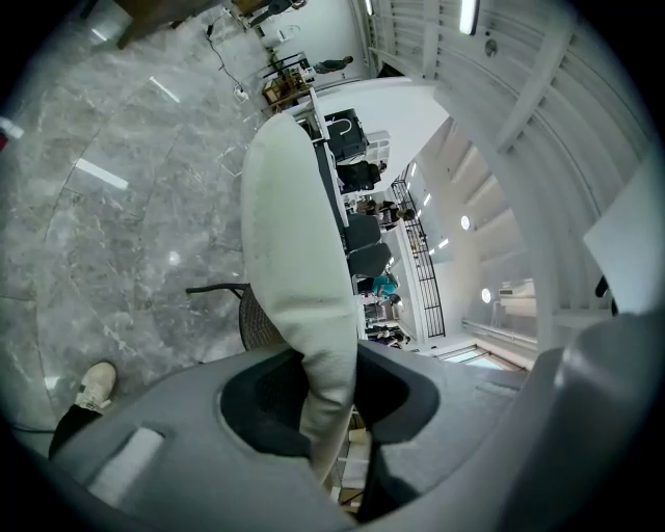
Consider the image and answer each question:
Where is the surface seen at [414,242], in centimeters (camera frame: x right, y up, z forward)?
(363.1, 95.2, 629.5)

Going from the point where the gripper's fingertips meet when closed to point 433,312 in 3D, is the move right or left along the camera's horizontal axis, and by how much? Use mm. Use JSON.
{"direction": "right", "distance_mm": 4174}

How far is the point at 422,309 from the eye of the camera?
562.2 cm

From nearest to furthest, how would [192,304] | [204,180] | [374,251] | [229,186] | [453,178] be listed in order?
1. [192,304]
2. [204,180]
3. [229,186]
4. [374,251]
5. [453,178]

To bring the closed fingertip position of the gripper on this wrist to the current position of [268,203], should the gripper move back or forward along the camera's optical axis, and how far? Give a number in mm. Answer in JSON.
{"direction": "back", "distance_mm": 32}

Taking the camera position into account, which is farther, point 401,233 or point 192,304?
point 401,233

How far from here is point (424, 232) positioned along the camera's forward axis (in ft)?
19.548

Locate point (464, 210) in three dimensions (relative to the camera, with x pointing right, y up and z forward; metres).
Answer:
(5.647, 2.273, 5.205)

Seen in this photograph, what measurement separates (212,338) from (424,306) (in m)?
6.834

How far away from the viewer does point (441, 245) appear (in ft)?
18.590

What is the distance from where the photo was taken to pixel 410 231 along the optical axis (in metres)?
6.343

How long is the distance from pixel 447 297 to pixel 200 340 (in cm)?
731.4

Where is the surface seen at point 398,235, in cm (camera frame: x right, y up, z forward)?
(301.6, 129.2, 655.1)

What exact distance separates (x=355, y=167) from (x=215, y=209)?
224.5cm

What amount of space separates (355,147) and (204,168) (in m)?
2.256

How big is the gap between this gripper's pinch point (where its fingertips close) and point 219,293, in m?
1.017

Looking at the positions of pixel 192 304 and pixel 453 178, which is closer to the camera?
pixel 192 304

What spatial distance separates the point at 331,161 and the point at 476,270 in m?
7.016

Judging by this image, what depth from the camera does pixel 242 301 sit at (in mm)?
544

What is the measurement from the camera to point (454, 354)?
412.2 centimetres

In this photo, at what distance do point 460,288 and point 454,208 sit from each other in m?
3.331

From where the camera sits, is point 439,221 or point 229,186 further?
point 439,221

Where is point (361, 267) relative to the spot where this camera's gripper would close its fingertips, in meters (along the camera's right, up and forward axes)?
(0.283, 0.025, 1.348)

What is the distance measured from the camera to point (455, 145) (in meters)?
4.842

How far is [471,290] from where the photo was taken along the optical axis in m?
5.005

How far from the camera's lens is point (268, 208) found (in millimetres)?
78

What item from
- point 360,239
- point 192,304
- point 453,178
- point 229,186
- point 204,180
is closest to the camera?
point 192,304
